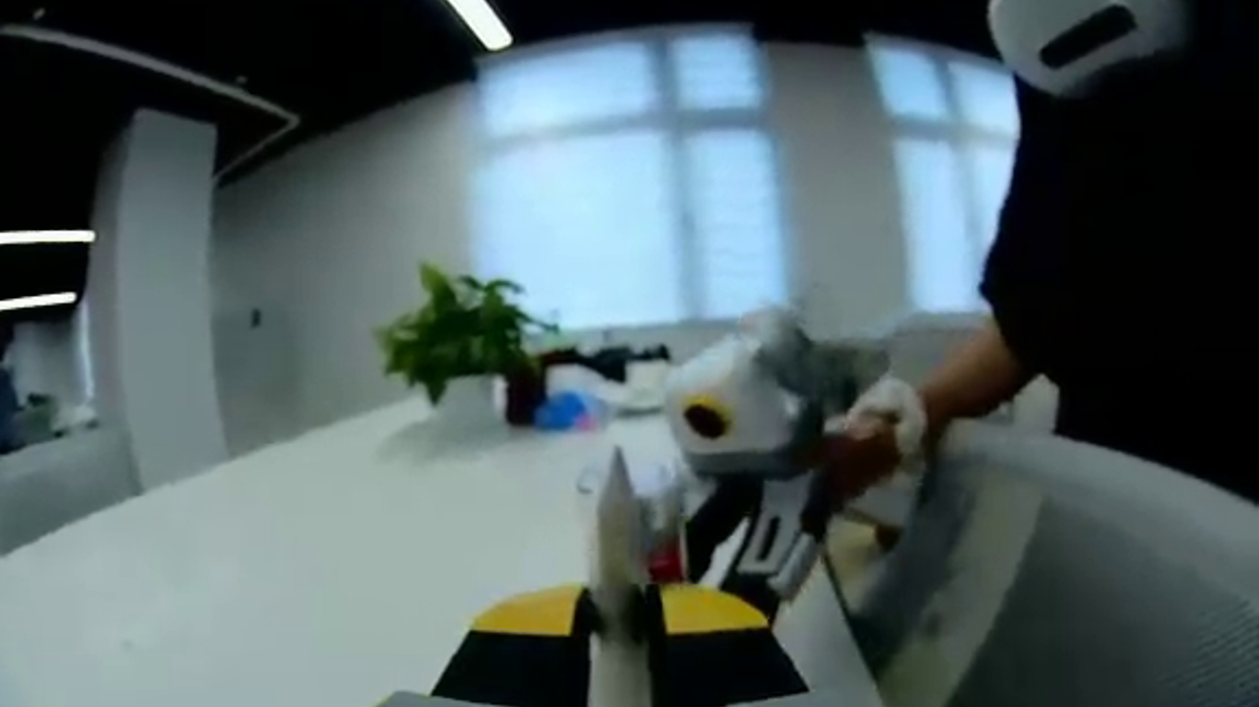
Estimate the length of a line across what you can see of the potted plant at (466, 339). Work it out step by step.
True size ≈ 30.9 cm
Endpoints: (419, 308), (532, 383)
Apparent size = √((532 - 419)² + (383 - 308)²) = 136 px
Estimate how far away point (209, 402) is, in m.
2.018
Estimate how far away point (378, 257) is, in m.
2.312
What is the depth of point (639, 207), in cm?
218.4
